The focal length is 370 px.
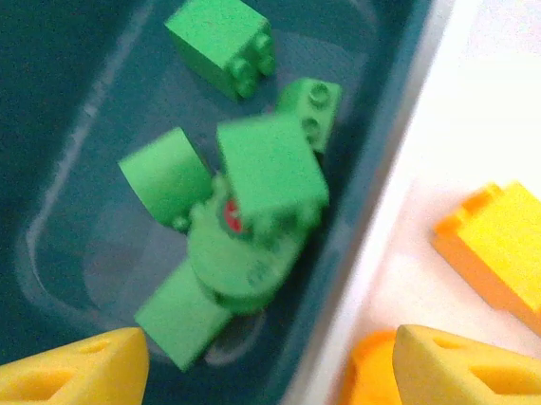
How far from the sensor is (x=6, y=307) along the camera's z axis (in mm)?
163

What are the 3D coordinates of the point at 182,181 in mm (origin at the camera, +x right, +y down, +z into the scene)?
(-37, -9, 158)

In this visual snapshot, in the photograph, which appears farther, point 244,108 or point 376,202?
point 244,108

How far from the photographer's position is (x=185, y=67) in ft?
0.668

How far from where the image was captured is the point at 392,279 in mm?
169

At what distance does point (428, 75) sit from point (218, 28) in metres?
0.095

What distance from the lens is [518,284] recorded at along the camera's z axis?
0.133 m

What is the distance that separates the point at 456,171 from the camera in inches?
6.98

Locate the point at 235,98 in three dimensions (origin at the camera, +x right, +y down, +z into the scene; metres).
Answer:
(-0.018, -0.053, 0.190)

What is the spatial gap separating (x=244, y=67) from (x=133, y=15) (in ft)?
0.285

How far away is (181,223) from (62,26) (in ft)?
0.365

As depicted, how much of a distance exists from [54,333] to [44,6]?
0.486 feet

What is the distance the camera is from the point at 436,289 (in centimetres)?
16.6

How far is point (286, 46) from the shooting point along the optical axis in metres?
0.201

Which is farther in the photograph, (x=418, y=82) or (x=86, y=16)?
(x=86, y=16)

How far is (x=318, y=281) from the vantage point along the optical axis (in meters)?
0.109

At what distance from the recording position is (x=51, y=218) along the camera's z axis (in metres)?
0.191

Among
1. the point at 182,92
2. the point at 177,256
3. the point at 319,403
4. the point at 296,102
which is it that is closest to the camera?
the point at 319,403

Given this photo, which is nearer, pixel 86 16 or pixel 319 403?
pixel 319 403

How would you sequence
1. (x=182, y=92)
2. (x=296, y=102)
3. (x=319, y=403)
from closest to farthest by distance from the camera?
(x=319, y=403)
(x=296, y=102)
(x=182, y=92)

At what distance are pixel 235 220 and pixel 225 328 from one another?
6.0cm

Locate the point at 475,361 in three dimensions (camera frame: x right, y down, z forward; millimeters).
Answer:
(39, 30, 71)

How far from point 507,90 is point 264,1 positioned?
0.134 m
